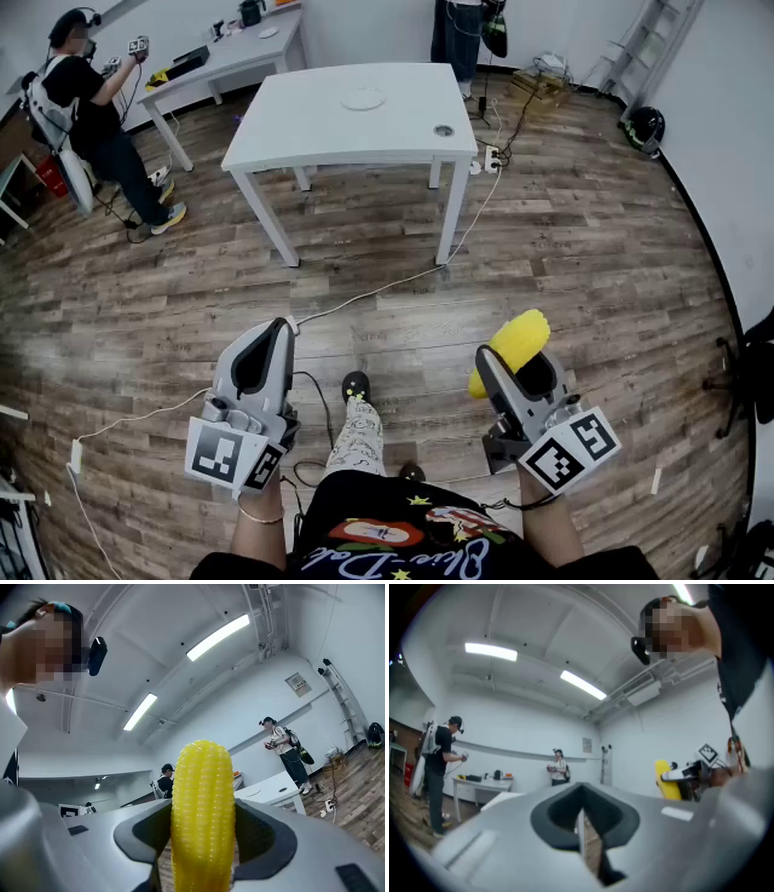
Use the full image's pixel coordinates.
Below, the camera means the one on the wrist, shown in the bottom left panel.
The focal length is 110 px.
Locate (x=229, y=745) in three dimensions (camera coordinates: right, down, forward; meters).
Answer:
(0.904, 0.172, 2.555)

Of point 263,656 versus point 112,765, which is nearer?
point 263,656

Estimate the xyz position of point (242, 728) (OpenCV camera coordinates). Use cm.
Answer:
(117.8, -25.0, 241.2)

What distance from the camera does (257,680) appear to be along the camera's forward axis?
227.9 cm

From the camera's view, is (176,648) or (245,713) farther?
(245,713)

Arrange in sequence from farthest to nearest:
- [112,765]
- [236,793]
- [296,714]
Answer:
[112,765]
[296,714]
[236,793]

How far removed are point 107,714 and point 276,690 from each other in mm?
4220

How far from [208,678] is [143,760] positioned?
10.927 feet

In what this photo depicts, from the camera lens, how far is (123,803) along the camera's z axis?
5.66 m

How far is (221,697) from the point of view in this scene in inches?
109.79

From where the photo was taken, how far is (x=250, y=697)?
7.737 feet

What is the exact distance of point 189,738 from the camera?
3252mm

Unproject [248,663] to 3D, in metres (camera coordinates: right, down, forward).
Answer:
(1.395, -1.962, 2.333)

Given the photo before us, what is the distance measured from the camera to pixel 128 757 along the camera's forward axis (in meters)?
3.31

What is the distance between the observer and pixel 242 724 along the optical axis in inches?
95.32

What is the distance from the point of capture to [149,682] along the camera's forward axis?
7.577 feet

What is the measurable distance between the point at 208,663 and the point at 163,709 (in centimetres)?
175.1

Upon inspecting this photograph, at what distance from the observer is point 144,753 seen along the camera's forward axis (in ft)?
12.72

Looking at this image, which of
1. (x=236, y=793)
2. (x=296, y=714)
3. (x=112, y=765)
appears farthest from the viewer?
(x=112, y=765)

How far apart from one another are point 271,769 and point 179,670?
2932 mm

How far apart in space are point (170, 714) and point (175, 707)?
9.78 inches

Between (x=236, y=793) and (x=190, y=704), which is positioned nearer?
(x=236, y=793)

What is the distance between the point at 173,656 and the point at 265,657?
2.32 meters
